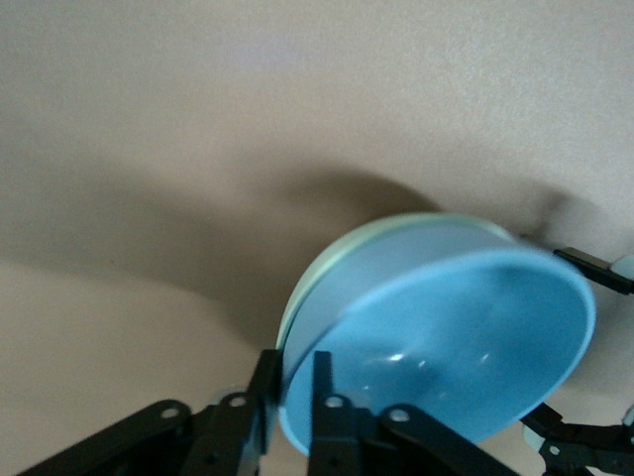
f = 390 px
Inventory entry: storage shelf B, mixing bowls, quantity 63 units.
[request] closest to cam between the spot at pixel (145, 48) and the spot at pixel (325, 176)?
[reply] The spot at pixel (145, 48)
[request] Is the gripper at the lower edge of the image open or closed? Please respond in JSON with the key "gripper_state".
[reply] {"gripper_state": "open"}
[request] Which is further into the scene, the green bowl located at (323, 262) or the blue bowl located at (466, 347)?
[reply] The blue bowl
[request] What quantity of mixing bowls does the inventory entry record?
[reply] 63 units
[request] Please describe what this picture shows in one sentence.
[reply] The picture shows nested bowls, with a light blue one in front and a pale green rim behind it, tilted against a plain pale surface, with black gripper parts at the lower and right edges.
